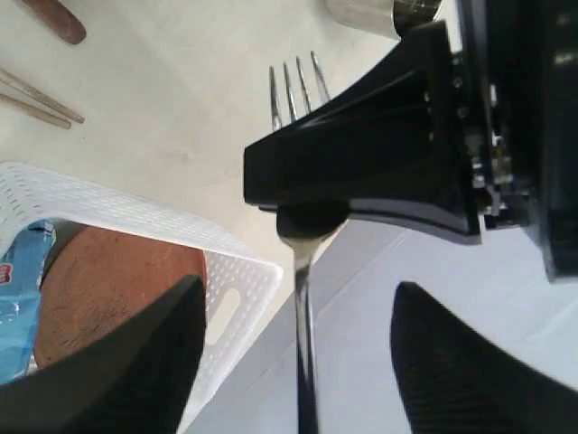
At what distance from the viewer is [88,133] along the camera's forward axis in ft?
1.01

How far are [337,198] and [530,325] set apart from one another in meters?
0.68

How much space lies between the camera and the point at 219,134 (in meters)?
0.38

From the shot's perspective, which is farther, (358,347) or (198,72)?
(358,347)

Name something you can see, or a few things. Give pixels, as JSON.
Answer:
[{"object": "fork", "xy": [292, 104]}]

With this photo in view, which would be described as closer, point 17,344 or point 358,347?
point 17,344

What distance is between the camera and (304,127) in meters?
0.15

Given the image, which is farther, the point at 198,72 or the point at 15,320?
the point at 198,72

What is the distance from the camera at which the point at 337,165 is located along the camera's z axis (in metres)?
0.14

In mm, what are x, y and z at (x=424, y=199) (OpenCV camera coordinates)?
(36, 0, 118)

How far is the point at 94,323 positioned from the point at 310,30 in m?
0.30

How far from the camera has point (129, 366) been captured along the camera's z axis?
0.07 metres

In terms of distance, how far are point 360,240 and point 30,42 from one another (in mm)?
699

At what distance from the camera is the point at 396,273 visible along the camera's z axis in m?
0.81

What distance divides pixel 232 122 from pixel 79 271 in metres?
0.17

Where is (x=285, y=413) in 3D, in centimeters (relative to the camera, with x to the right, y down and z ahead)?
(-0.4, 37.1, 78.0)

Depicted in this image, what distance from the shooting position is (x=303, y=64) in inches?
16.12

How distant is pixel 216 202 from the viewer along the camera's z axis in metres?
0.41
